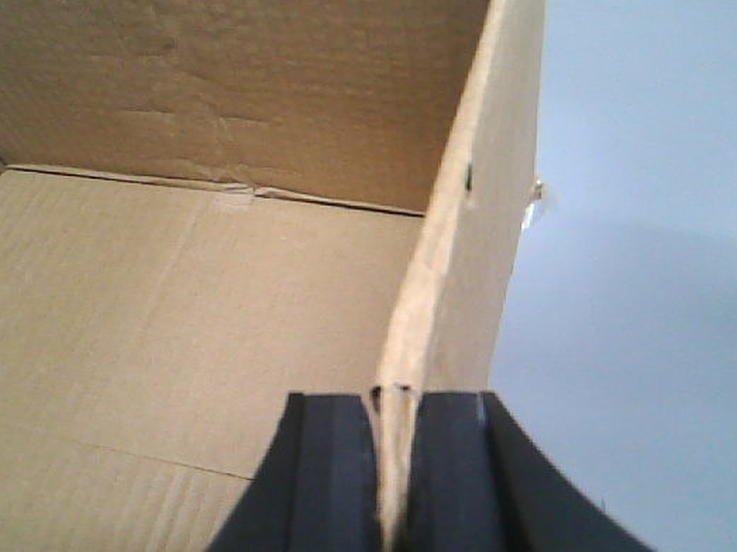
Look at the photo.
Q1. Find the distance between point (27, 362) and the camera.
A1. 34.6 centimeters

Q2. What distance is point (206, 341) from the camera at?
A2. 33.6 centimeters

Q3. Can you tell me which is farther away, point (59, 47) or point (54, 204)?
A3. Point (54, 204)

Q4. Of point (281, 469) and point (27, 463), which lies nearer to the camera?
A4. Point (281, 469)

